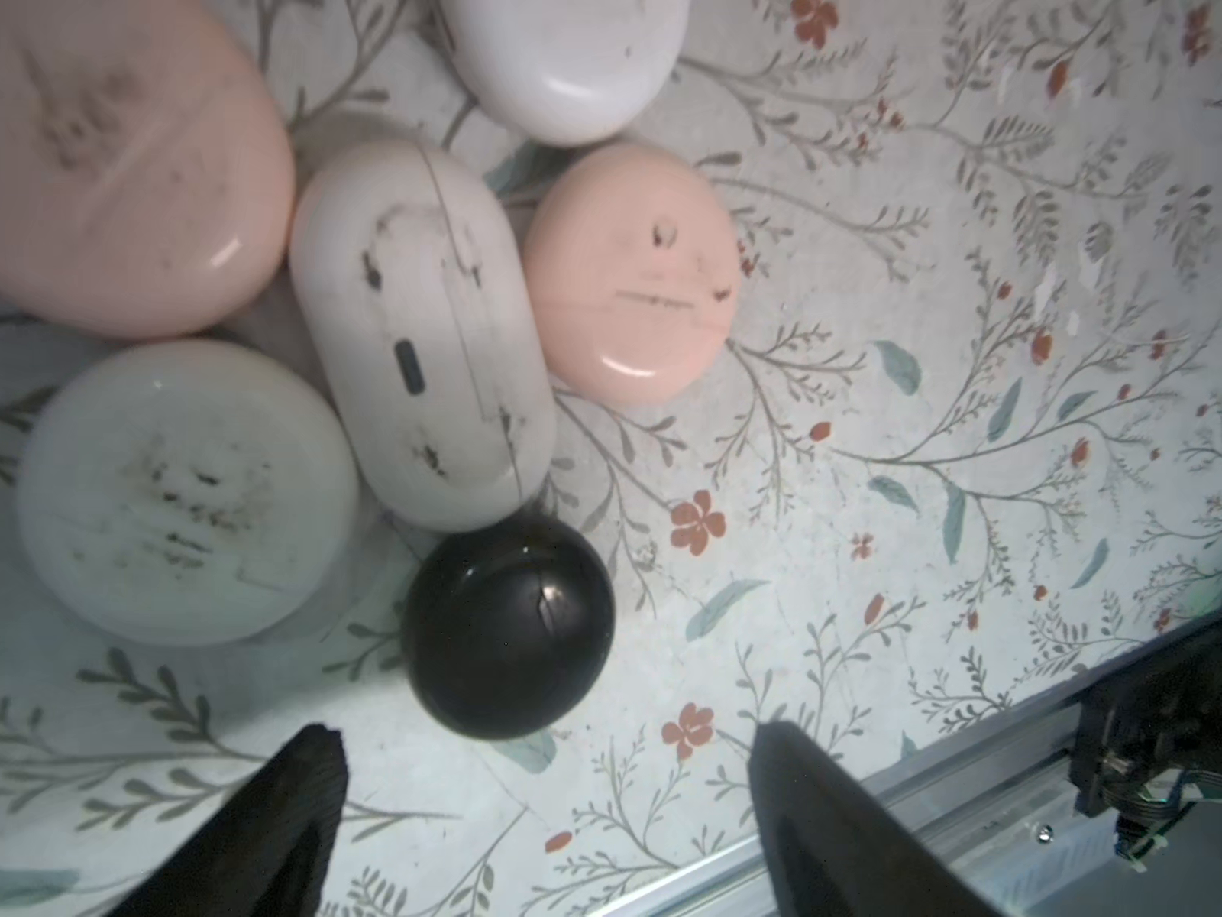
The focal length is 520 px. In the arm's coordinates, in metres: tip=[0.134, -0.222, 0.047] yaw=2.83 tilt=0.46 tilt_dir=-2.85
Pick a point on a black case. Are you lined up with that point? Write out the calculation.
Black case: pixel (508, 626)
Going straight down, the gripper lands at: (511, 692)
Gap right in the picture ≈ 0.000 m
Gap up in the picture ≈ 0.015 m
Picture right, in the arm's axes = (cos(yaw), sin(yaw)) = (cos(2.83), sin(2.83)) = (-0.952, 0.307)
Picture up, in the arm's axes = (-sin(yaw), cos(yaw)) = (-0.307, -0.952)
Move = gap right × picture right + gap up × picture up = 0.000 × (-0.952, 0.307) + 0.015 × (-0.307, -0.952) = (-0.005, -0.014) m
Target = tip + move = (0.134, -0.222) + (-0.005, -0.014) = (0.129, -0.236) m
Length of the move = √((-0.005)² + (-0.014)²) = 0.015 m
Lined up (within 0.02 m)? 0.015 < 0.02, so yes
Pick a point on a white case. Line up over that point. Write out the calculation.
White case: pixel (420, 334)
Going straight down, the gripper lands at: (511, 692)
Gap right in the picture ≈ -0.016 m
Gap up in the picture ≈ 0.070 m
Picture right, in the arm's axes = (cos(yaw), sin(yaw)) = (cos(2.83), sin(2.83)) = (-0.952, 0.307)
Picture up, in the arm's axes = (-sin(yaw), cos(yaw)) = (-0.307, -0.952)
Move = gap right × picture right + gap up × picture up = -0.016 × (-0.952, 0.307) + 0.070 × (-0.307, -0.952) = (-0.006, -0.072) m
Target = tip + move = (0.134, -0.222) + (-0.006, -0.072) = (0.128, -0.294) m
Length of the move = √((-0.006)² + (-0.072)²) = 0.072 m
Lined up before moving (within 0.02 m)? 0.072 ≥ 0.02, so no
